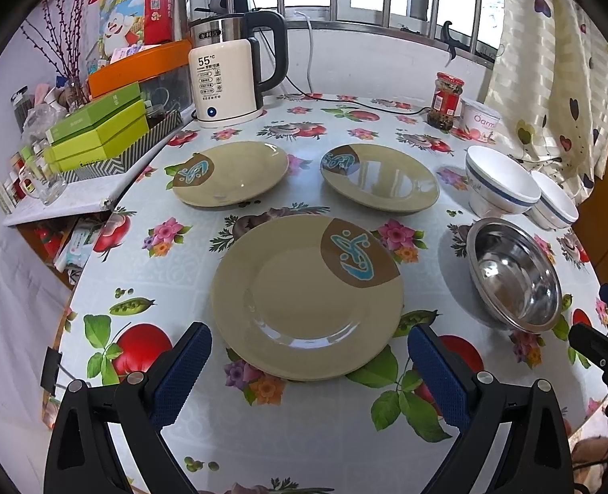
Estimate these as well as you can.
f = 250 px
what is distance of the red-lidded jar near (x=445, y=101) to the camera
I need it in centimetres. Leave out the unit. 40.6
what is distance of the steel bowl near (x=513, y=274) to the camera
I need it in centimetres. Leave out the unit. 19.7
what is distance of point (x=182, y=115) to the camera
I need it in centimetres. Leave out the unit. 52.6
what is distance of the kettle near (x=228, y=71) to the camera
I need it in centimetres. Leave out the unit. 35.3
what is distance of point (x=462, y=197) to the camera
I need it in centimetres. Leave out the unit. 28.6
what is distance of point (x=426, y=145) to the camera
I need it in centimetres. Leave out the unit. 38.7
